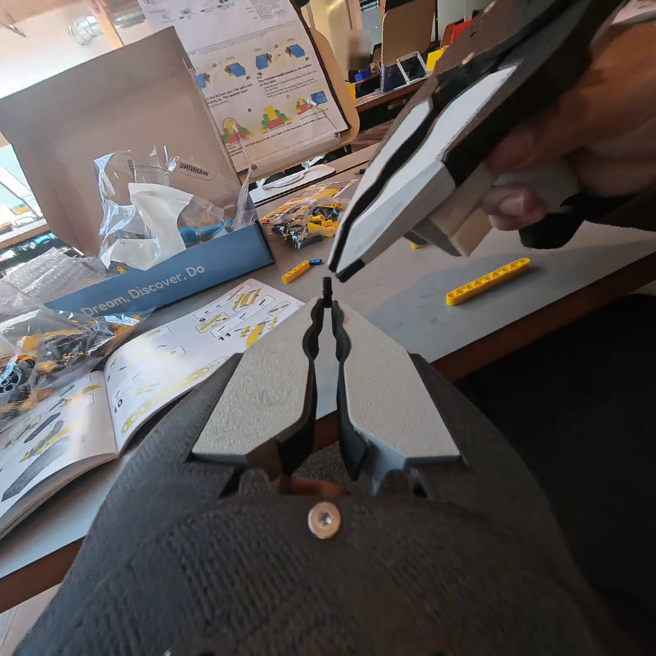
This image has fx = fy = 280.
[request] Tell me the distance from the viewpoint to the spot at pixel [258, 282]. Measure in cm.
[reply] About 33.0 centimeters
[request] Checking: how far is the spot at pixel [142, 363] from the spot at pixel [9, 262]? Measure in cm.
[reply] About 222.2 centimeters
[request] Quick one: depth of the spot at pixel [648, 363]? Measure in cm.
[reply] About 20.5 centimeters
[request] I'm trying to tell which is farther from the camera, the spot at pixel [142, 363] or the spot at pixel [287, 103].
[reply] The spot at pixel [287, 103]
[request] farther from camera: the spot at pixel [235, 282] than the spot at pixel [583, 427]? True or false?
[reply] True
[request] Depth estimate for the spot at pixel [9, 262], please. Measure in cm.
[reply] About 161.5 centimeters
